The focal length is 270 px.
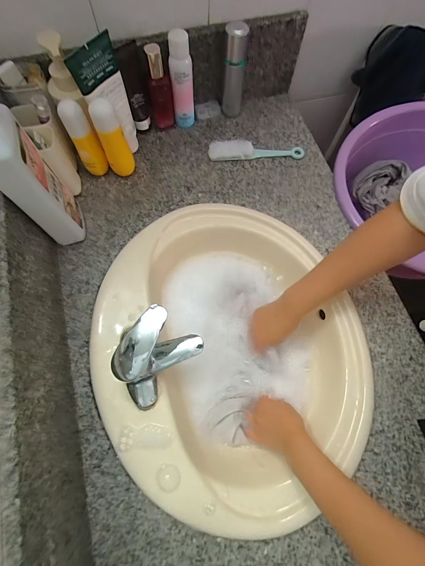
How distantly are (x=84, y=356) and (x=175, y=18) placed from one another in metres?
0.664

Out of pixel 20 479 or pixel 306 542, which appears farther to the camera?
pixel 306 542

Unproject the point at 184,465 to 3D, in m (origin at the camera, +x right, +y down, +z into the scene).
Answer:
(-0.041, 0.262, 0.389)

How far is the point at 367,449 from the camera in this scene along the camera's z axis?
0.419 metres

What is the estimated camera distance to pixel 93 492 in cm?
39.3

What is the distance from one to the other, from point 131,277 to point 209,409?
27.6cm

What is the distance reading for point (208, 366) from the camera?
1.641ft

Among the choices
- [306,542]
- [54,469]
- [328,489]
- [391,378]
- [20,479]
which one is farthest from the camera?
[391,378]

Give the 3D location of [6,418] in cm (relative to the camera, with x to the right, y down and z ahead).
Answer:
(-21.9, 14.4, 28.8)

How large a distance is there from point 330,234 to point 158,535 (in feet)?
1.878

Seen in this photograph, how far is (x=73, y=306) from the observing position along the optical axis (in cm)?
48.5

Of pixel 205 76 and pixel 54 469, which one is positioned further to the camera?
pixel 205 76

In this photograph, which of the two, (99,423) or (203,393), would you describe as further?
(203,393)

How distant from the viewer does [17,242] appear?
1.267ft

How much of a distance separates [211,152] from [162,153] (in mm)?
112

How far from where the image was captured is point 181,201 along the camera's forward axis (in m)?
0.565

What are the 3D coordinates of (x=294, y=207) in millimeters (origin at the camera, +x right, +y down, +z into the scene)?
(170, -157, 562)

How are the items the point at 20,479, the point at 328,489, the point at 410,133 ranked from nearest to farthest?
the point at 20,479 → the point at 328,489 → the point at 410,133

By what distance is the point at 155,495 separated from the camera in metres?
0.386

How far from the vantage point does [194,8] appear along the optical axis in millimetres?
523

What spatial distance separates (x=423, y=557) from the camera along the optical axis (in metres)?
0.238

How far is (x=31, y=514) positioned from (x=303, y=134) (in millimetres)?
783

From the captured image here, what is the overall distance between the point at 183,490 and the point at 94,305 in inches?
12.65
